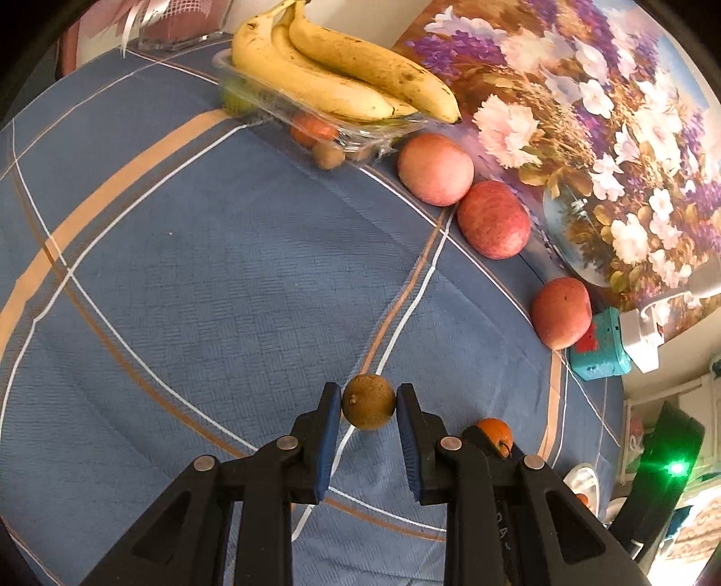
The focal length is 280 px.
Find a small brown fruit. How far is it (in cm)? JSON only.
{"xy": [369, 397], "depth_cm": 11.5}
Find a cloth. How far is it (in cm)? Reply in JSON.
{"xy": [221, 277], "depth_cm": 14.3}
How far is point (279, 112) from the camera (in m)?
0.162
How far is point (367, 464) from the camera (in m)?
0.149
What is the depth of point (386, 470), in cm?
15.3
